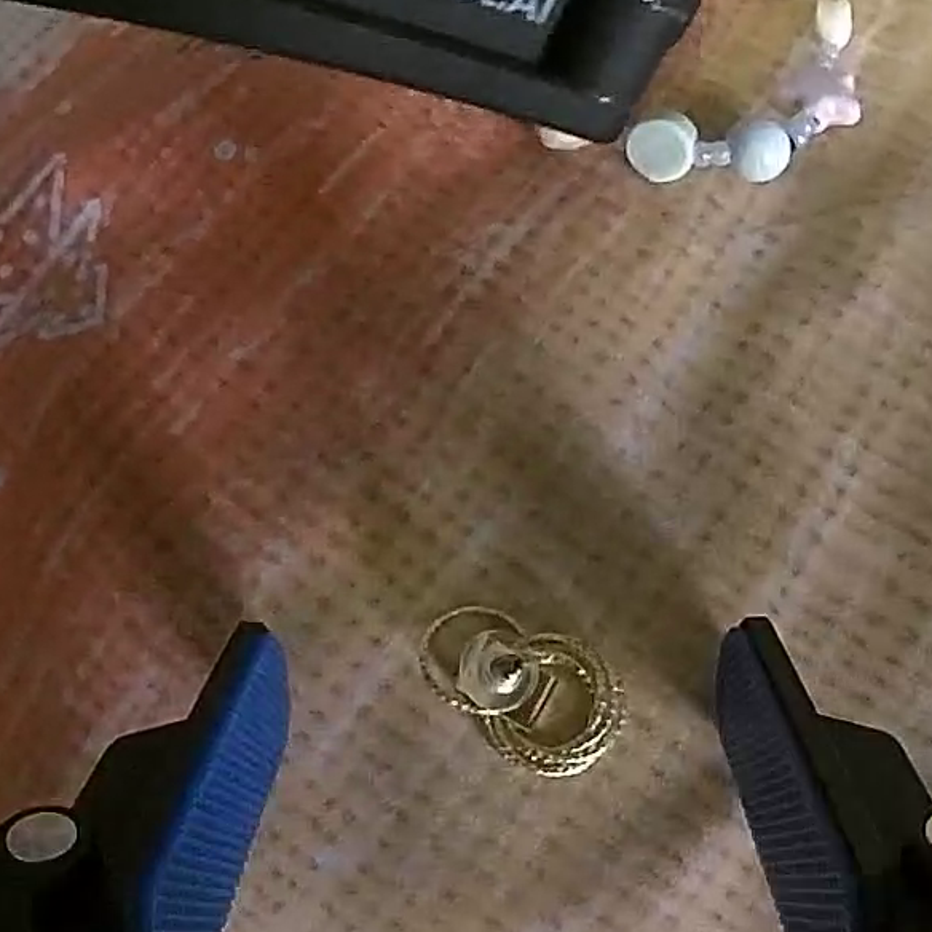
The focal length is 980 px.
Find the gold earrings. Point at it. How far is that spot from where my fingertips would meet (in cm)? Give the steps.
Where the fingertips would meet: pixel (526, 685), depth ≈ 12.9 cm
Gold earrings: pixel (522, 701), depth ≈ 12.2 cm
Forward = object depth - fingertip depth = 12.2 - 12.9 = -0.7 cm
Right of the fingertips ≈ -0.1 cm
Down from the fingertips ≈ 0.0 cm
Distance = √(forward² + right² + down²) = √((-0.7)² + (-0.1)² + 0.0²) = 0.7 cm
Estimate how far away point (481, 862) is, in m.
0.115
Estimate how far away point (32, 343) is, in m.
0.151
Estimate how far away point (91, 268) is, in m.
0.156
